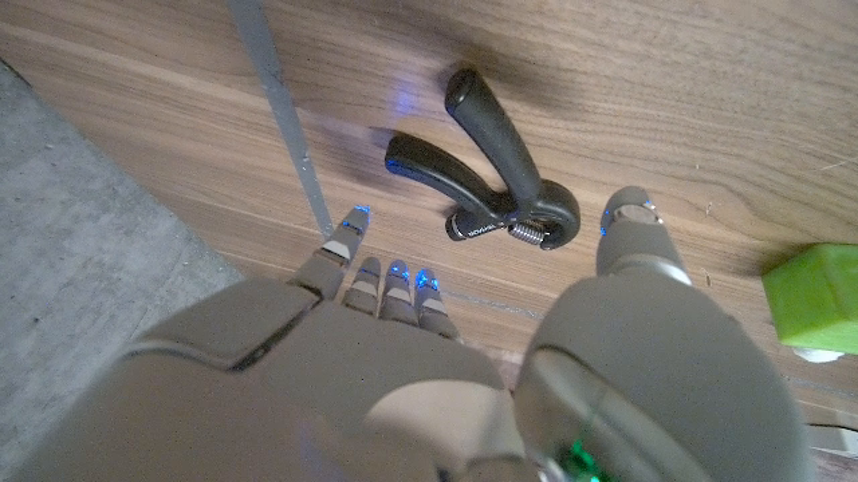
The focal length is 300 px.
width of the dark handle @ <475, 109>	2.0 cm
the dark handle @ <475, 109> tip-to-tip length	8.5 cm
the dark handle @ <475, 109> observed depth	14.7 cm
